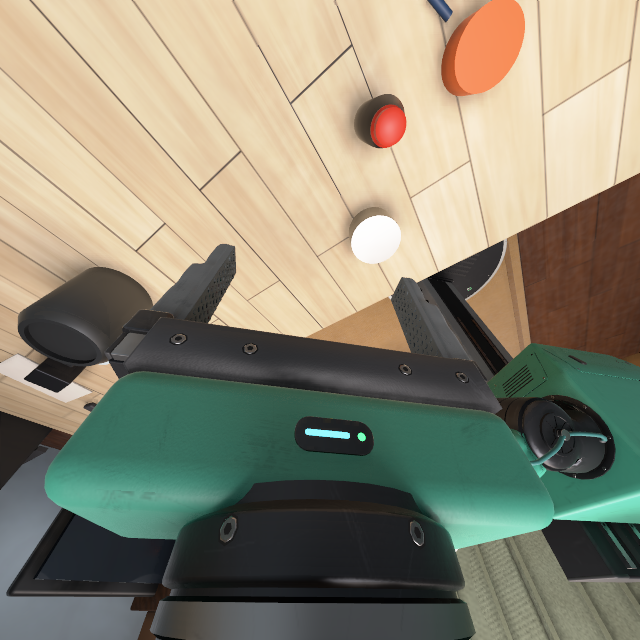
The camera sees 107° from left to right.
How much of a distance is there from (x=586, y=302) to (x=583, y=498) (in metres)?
1.902

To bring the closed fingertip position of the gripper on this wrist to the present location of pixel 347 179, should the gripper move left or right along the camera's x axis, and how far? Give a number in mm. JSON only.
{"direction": "right", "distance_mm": 56}

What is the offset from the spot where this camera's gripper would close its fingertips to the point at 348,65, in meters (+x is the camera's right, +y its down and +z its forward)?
(0.046, -0.375, 0.215)

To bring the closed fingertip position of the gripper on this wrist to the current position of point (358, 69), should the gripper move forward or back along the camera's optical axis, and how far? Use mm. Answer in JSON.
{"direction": "forward", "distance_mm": 218}

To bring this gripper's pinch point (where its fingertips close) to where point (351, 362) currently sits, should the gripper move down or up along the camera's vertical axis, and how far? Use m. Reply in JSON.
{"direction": "down", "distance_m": 0.045}

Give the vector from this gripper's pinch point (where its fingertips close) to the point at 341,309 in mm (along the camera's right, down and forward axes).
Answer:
(64, 0, 532)

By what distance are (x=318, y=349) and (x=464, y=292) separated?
139.7 cm

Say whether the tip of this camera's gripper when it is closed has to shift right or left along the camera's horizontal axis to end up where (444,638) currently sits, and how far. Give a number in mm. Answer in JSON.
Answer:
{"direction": "right", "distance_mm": 18}

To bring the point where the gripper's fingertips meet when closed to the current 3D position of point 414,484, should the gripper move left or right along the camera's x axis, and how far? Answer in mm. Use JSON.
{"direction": "right", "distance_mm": 21}

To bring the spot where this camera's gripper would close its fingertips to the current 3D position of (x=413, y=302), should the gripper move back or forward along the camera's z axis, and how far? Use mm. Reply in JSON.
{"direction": "back", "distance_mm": 21}

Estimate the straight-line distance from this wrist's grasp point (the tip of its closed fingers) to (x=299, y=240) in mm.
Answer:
431

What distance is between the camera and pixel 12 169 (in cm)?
46.7

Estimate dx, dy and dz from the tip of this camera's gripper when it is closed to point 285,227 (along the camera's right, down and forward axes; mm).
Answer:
(-78, -181, 379)

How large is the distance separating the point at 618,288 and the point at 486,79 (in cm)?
208.9

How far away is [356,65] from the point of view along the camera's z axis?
0.377 metres

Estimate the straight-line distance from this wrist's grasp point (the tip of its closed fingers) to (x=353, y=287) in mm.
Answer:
495

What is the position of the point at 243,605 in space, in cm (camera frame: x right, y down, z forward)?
(-1.1, 4.0, 3.3)

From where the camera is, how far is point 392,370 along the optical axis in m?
0.077

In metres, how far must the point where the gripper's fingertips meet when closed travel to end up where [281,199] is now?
0.417

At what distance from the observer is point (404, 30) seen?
35.4cm
